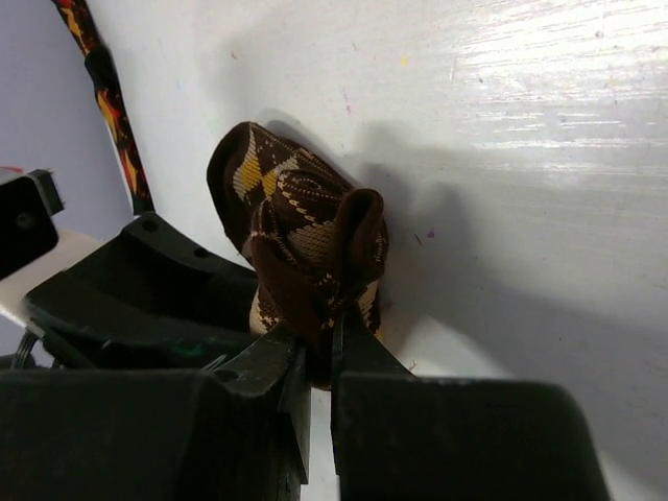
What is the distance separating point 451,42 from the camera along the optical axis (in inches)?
4.20

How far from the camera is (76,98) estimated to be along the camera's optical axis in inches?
23.68

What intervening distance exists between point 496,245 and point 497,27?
0.06 metres

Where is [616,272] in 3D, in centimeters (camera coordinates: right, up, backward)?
(6.1, -0.5, -9.1)

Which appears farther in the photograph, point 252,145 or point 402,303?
point 252,145

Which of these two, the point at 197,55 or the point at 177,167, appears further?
the point at 177,167

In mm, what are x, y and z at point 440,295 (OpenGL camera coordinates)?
(33, -16, -138)

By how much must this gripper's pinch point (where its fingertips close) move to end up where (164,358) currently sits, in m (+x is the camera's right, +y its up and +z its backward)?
(-0.065, -0.025, -0.012)

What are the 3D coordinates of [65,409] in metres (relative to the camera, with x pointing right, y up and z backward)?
(-0.022, -0.013, -0.032)

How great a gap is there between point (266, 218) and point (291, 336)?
0.05 meters

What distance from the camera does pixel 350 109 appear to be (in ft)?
0.48

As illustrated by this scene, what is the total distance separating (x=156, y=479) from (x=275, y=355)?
0.06 meters

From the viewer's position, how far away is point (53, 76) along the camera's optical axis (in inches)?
22.90

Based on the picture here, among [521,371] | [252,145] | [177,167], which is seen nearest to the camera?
[521,371]

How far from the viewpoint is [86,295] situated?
6.91 inches

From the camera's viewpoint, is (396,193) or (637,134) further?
(396,193)

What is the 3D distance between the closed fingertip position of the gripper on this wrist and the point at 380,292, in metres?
0.03

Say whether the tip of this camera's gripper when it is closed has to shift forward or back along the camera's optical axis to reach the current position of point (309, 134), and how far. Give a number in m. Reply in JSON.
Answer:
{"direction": "forward", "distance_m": 0.024}

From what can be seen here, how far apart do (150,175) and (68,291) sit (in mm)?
313

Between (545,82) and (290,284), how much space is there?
0.09 metres

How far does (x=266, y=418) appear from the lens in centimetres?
4.7

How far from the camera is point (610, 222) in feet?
0.29

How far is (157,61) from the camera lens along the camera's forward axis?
0.32m

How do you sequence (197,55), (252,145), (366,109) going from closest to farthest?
(366,109) < (252,145) < (197,55)

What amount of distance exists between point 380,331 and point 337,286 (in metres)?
0.05

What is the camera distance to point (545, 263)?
0.340 ft

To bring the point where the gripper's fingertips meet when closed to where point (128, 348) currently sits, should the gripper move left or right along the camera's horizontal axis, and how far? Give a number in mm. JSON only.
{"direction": "left", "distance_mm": 79}
